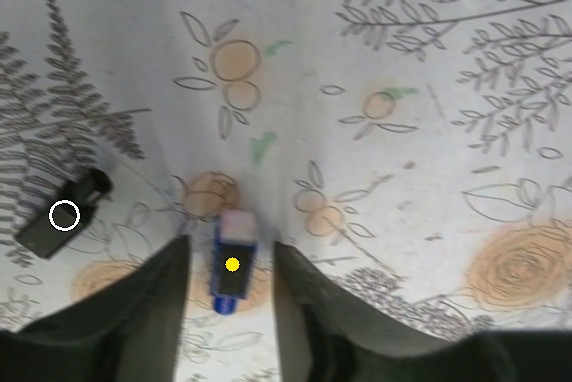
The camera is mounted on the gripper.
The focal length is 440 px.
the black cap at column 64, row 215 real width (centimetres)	1.4
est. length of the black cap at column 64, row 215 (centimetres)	3.5
